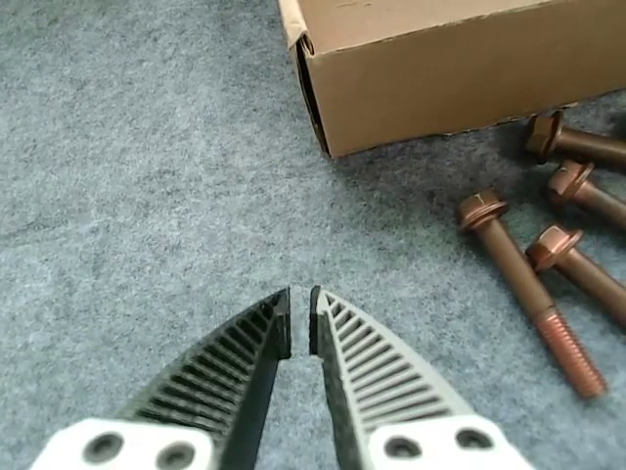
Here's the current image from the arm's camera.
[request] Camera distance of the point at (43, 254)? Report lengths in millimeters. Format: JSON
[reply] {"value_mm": 195}
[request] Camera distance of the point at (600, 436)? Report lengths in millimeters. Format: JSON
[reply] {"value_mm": 135}
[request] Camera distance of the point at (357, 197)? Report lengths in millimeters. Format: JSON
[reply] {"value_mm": 179}
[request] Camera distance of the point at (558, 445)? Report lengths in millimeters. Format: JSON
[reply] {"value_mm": 136}
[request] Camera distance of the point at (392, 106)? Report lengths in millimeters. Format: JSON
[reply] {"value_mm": 156}
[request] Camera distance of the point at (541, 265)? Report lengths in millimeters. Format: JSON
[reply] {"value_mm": 146}
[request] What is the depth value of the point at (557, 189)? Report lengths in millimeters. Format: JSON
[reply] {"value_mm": 153}
